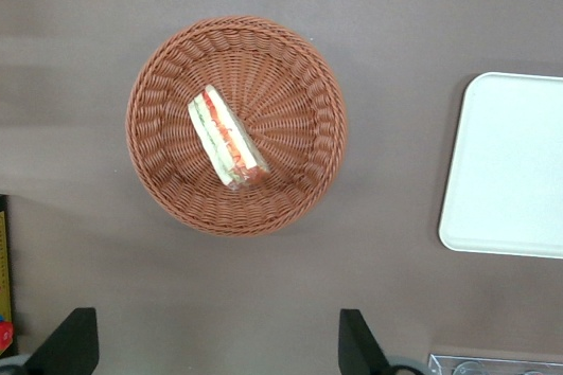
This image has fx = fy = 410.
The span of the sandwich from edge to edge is 5.6 centimetres.
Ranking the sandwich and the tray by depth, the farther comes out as the tray.
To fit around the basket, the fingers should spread 29.1 centimetres.
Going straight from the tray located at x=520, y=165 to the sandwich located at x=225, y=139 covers 43.8 centimetres.
